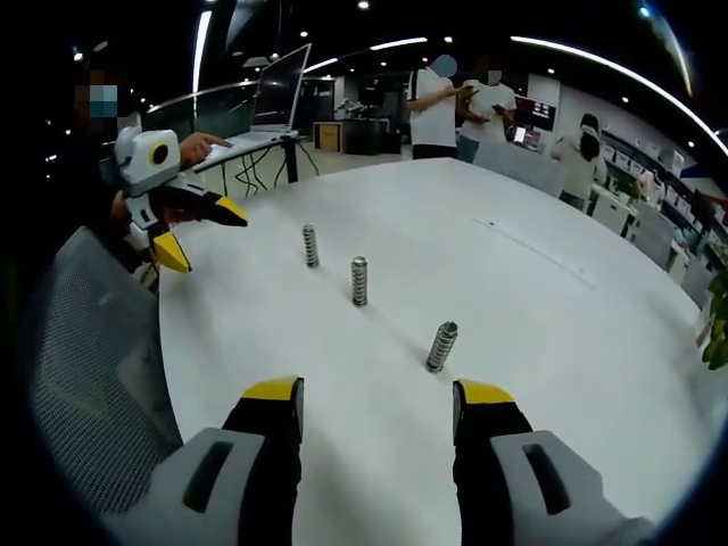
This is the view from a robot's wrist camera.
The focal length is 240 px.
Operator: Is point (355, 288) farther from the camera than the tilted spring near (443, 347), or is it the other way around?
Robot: point (355, 288)
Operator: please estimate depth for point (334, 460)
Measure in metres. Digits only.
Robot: 0.139
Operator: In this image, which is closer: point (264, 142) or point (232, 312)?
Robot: point (232, 312)
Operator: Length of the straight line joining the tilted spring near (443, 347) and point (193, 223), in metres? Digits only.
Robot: 0.574
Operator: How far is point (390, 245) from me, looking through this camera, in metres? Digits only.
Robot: 0.369
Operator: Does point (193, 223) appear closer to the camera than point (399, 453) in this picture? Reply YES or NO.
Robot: NO
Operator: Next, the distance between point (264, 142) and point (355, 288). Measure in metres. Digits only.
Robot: 0.440
